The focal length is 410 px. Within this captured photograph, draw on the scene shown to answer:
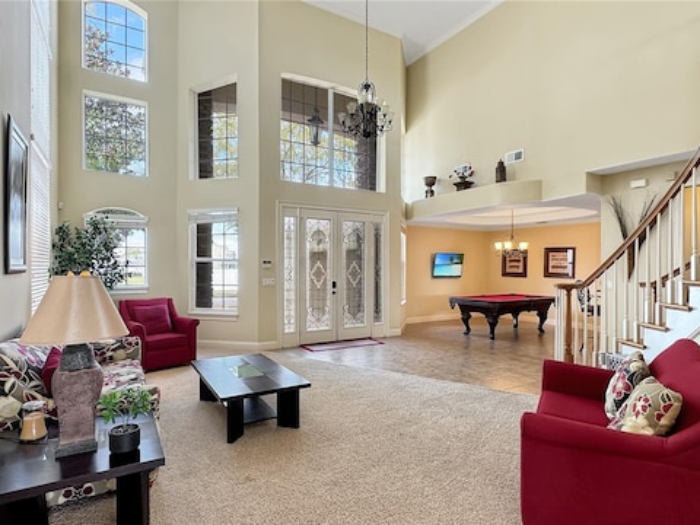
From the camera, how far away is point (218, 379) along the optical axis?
3390 millimetres

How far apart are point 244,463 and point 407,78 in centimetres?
858

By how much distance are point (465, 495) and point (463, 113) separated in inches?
273

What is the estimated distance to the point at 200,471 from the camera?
2.58m

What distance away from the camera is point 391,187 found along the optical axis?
7.40 metres

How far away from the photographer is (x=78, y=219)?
229 inches

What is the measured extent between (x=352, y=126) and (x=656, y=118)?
3758mm

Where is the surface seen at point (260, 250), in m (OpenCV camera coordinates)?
(-1.37, -0.19, 6.15)

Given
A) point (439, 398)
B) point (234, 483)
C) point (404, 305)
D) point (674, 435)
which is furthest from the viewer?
point (404, 305)

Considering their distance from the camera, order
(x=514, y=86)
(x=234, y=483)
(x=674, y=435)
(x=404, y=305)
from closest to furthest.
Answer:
(x=674, y=435) < (x=234, y=483) < (x=514, y=86) < (x=404, y=305)

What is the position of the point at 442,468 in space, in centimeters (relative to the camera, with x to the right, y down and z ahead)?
(60, 134, 265)

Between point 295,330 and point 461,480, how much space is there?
4.24 metres

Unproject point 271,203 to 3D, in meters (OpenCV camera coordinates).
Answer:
(-1.21, -0.91, 6.25)

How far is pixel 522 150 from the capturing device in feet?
21.7

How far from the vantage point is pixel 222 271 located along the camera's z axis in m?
6.40

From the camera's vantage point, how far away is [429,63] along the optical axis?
8.46m

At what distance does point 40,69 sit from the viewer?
4.29 m

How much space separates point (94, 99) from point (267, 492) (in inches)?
249

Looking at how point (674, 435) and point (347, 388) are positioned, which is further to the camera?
point (347, 388)

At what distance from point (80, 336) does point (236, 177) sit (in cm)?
486

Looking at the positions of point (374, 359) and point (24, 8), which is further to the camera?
point (374, 359)

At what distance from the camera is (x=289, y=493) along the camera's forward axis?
2340 mm

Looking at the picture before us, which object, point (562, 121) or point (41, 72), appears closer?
point (41, 72)
